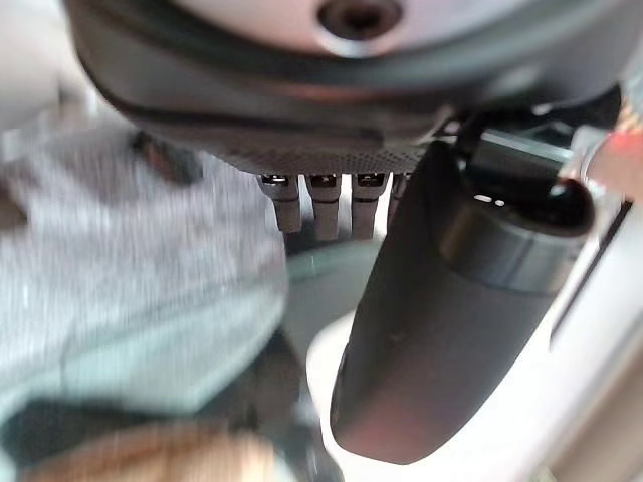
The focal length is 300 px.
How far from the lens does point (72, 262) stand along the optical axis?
50.8cm

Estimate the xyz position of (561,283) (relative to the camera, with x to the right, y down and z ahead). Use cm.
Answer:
(4.0, 0.6, 5.5)

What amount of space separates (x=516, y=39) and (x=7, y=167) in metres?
0.630

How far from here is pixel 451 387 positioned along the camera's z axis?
0.232ft

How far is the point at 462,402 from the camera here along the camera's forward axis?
2.88 inches

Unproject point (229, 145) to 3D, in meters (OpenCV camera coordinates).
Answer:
(-0.024, -0.024, 0.069)

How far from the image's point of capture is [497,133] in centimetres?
5.1

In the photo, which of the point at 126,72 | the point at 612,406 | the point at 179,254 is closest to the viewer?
the point at 126,72

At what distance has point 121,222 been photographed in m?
0.513

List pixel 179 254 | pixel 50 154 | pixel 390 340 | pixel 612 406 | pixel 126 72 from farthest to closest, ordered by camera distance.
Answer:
pixel 612 406 > pixel 179 254 > pixel 50 154 > pixel 390 340 > pixel 126 72

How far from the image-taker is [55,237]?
485 millimetres

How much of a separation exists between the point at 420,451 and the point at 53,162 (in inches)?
23.52

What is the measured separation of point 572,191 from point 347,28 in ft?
0.165

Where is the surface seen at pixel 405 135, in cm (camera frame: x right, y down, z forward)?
(1.3, -2.3, 6.0)

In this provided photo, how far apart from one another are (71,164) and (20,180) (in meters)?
0.070

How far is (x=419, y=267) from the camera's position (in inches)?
2.37

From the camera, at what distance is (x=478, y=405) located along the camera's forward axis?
75mm

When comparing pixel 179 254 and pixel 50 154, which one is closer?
pixel 50 154

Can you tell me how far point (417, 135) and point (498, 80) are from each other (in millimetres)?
17

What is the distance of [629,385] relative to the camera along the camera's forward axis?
115.8 centimetres

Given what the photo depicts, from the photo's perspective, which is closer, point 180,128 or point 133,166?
point 180,128

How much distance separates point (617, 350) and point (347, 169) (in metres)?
1.523

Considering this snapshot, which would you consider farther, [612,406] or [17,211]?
[612,406]
